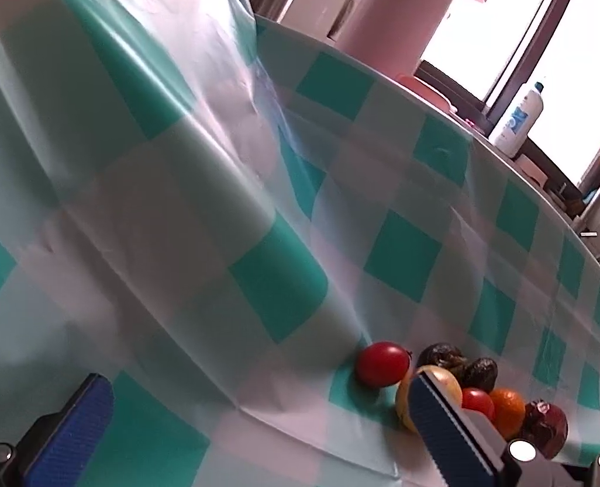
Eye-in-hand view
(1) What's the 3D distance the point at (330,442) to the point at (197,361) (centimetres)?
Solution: 8.9
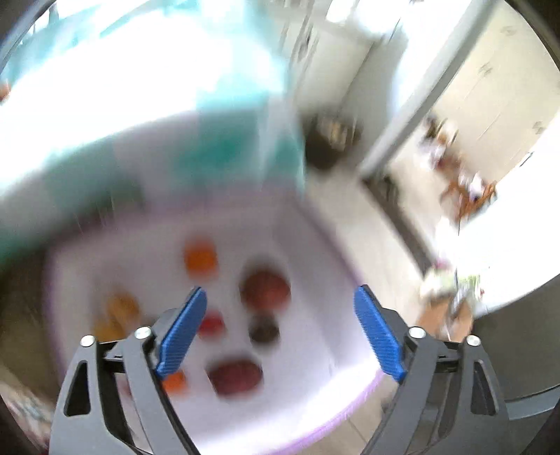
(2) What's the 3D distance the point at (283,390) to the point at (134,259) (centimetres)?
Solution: 24.6
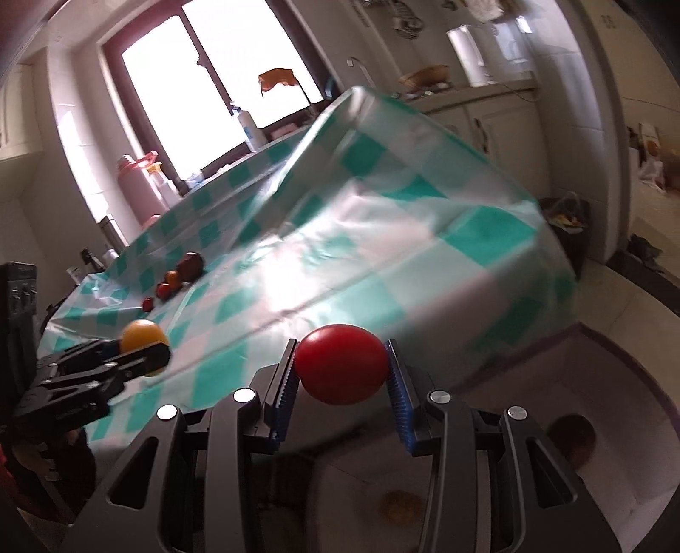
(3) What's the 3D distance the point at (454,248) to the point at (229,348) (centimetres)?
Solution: 19.3
